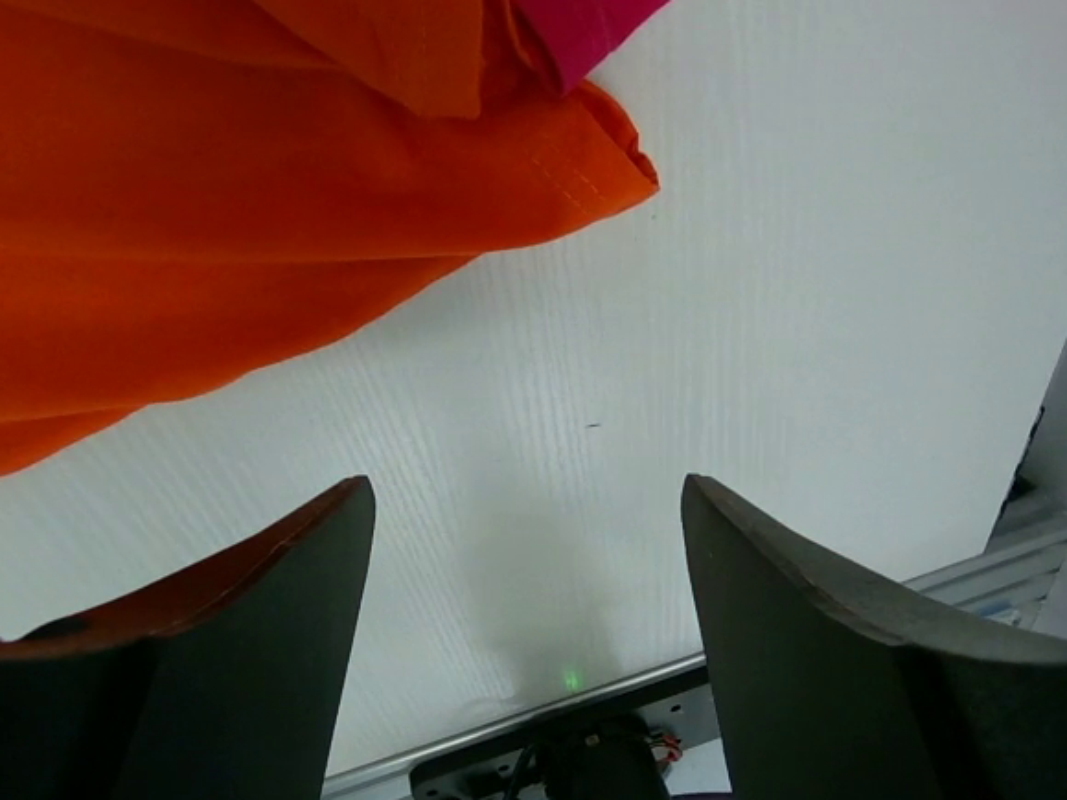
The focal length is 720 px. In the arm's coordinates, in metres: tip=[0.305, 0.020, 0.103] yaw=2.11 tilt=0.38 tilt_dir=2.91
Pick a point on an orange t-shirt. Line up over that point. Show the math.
Orange t-shirt: at (212, 159)
Going straight down, the gripper lands at: (446, 295)
Error right in the image ~ -0.057 m
Error up in the image ~ 0.049 m
Image right, in the arm's axes = (cos(yaw), sin(yaw)) = (cos(2.11), sin(2.11)) = (-0.513, 0.858)
Image up, in the arm's axes = (-sin(yaw), cos(yaw)) = (-0.858, -0.513)
Move = error right * image right + error up * image up = -0.057 * (-0.513, 0.858) + 0.049 * (-0.858, -0.513) = (-0.013, -0.074) m
Goal = tip + move = (0.305, 0.020) + (-0.013, -0.074) = (0.292, -0.054) m
Distance to move = sqrt((-0.013)**2 + (-0.074)**2) = 0.075 m
Lined up before moving (within 0.02 m)? 0.075 >= 0.02, so no
